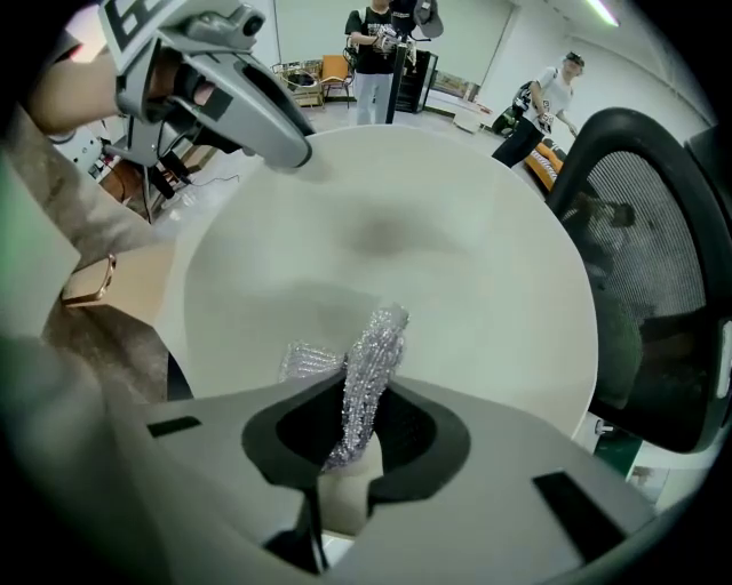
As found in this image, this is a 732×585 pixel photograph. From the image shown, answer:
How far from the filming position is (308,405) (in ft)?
0.219

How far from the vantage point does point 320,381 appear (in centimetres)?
8.8

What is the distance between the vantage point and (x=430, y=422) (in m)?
0.056

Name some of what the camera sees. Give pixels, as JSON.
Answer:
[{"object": "silver mesh scrubber", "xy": [368, 363]}]

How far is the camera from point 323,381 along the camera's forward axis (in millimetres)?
88

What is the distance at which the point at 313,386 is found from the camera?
80 millimetres

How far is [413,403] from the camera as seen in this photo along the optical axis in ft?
0.218

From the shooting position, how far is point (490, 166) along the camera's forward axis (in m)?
0.131

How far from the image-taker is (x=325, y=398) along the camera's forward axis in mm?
77
